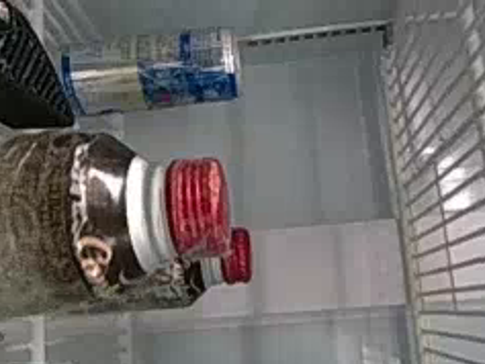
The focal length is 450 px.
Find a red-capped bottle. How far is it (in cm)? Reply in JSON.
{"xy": [17, 228], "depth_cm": 14.1}
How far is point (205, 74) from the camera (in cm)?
30.7
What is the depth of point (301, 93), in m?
0.466
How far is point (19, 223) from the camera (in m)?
0.140
